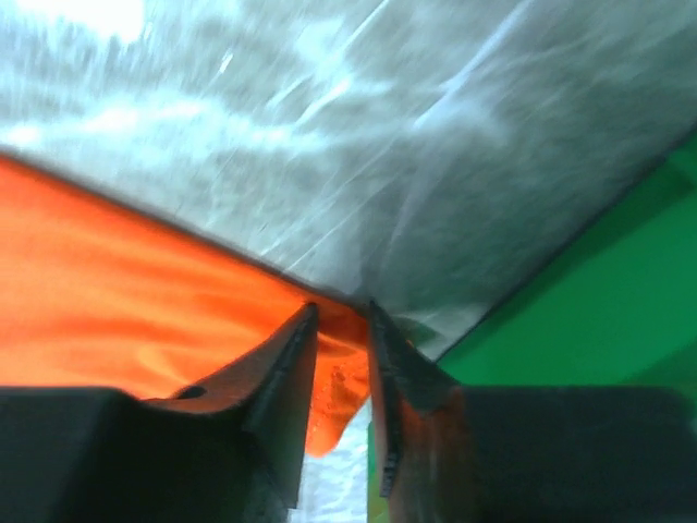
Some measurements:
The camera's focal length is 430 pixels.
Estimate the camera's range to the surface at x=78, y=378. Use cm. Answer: 17.3 cm
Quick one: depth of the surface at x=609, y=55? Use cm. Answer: 9.3 cm
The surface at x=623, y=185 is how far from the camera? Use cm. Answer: 11.8 cm
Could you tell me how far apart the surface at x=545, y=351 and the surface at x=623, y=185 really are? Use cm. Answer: 5.1 cm
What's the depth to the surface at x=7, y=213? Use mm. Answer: 115 mm
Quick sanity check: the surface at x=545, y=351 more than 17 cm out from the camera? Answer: no
